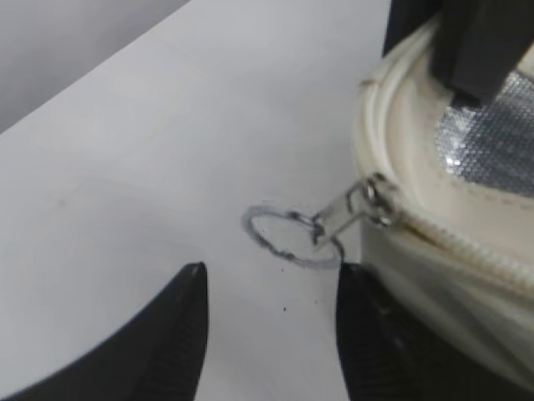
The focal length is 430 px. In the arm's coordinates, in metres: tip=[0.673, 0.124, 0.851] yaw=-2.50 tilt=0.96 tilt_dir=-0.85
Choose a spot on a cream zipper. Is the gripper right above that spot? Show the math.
Cream zipper: at (474, 253)
Spot straight below the gripper: (289, 364)
Gap right in the image ≈ 0.038 m
Gap up in the image ≈ -0.008 m, after correcting for the viewing angle (in raw pixels, the point is above the landing spot)
Image right, in the arm's axes = (cos(yaw), sin(yaw)) = (cos(-2.50), sin(-2.50)) = (-0.801, -0.598)
Image up, in the arm's axes = (-sin(yaw), cos(yaw)) = (0.598, -0.801)
Move = gap right × image right + gap up × image up = 0.038 × (-0.801, -0.598) + (-0.008) × (0.598, -0.801) = (-0.035, -0.016) m
New position = tip + move = (0.673, 0.124) + (-0.035, -0.016) = (0.638, 0.108) m
Length of the move = √((-0.035)² + (-0.016)²) = 0.038 m
Lined up (within 0.02 m)? 0.038 ≥ 0.02, so no
